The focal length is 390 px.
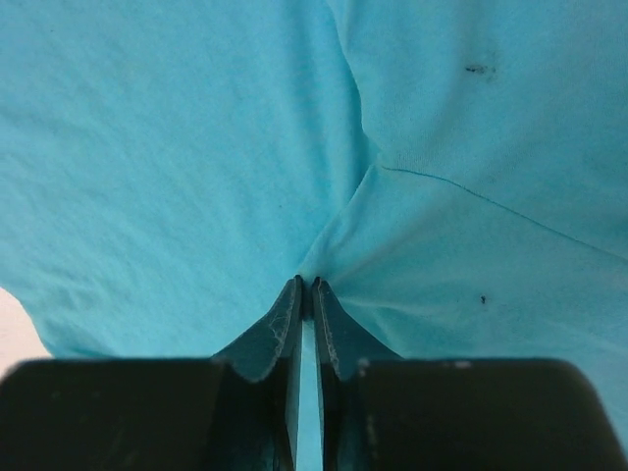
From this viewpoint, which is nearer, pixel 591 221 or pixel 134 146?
pixel 591 221

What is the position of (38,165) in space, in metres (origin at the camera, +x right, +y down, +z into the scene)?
(-0.126, -0.033, 0.174)

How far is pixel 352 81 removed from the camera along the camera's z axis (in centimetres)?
13.5

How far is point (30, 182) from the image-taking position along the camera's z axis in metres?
0.179

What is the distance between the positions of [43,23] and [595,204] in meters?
0.218

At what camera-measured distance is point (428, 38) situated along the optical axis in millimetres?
125

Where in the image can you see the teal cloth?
(177, 146)

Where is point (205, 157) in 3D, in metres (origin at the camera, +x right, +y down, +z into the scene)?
(-0.044, -0.032, 0.158)

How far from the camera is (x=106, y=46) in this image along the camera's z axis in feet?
0.485

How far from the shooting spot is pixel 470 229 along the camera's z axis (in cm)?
14.7

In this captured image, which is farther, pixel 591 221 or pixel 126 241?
pixel 126 241

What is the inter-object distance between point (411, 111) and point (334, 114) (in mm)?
28

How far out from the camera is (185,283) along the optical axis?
0.184 m

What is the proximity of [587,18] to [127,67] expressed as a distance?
6.28 inches

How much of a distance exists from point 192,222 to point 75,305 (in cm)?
9.1

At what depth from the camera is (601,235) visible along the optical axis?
5.46 inches

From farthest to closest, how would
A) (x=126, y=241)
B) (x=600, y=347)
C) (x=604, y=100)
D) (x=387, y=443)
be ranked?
1. (x=126, y=241)
2. (x=600, y=347)
3. (x=604, y=100)
4. (x=387, y=443)

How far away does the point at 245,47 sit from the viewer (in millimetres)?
138
